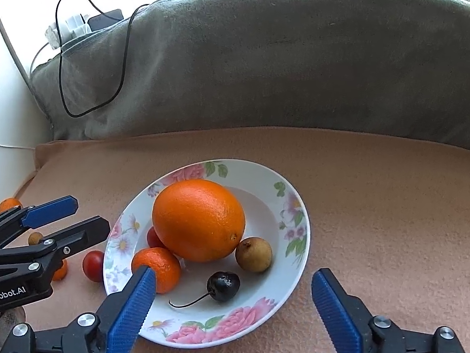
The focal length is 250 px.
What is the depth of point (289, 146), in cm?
26.8
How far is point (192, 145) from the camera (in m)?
0.32
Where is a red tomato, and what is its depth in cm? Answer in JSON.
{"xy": [93, 260], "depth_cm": 21.4}
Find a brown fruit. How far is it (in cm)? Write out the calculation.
Location: (253, 255)
Edge pixels: (235, 254), (272, 254)
Span in pixels = 272 - 235 = 37 px
True span ≈ 2.7 cm
Distance from the camera = focal length · true span / span in pixels = 250 · 2.7 / 37 = 18.2 cm
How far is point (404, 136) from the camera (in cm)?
23.1
